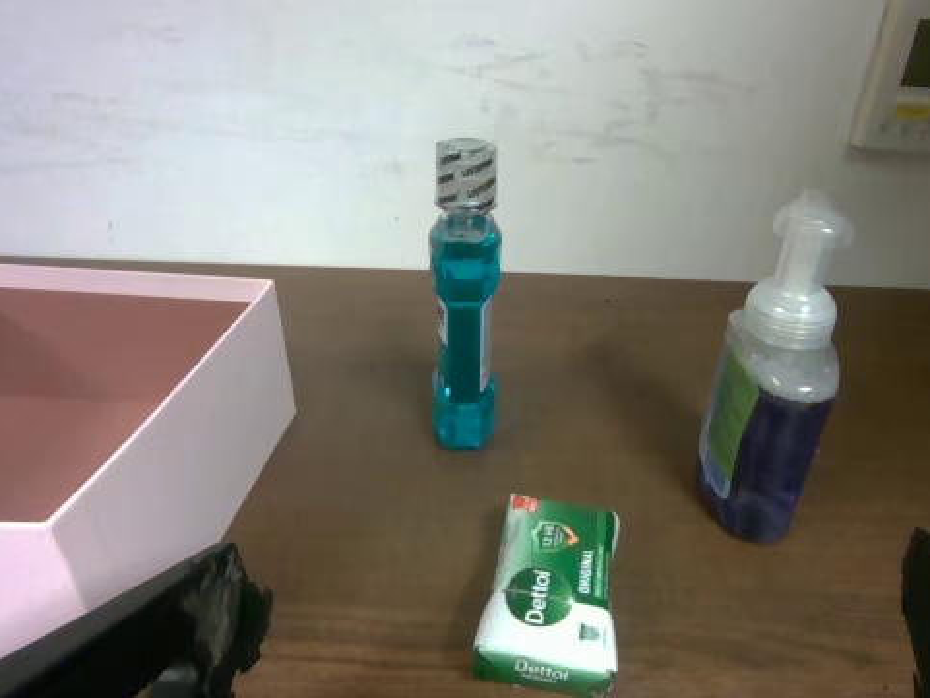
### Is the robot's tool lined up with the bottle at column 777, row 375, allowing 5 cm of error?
No

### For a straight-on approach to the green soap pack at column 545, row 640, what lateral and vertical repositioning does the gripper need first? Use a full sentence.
Before approaching the green soap pack at column 545, row 640, the arm must first move 0.3 cm to the left and 13.3 cm down.

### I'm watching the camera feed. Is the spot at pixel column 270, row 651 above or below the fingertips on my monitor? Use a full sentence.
In the photo, the spot at pixel column 270, row 651 is below the fingertips.

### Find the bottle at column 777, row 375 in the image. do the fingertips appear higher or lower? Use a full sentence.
In the image, the fingertips appear lower than the bottle at column 777, row 375.

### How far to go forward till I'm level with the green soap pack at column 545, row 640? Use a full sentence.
The approach depth from the fingertips to the green soap pack at column 545, row 640 is about 10.1 cm.

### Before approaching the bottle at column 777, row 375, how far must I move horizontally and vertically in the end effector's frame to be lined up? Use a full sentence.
The sideways and vertical offset from the gripper's axis to the bottle at column 777, row 375 is 10.6 cm to the right and 6.4 cm down.

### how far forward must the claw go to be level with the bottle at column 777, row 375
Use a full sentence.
The bottle at column 777, row 375 lies ahead of the gripper tips, along the gripper axis, by 19.2 cm.

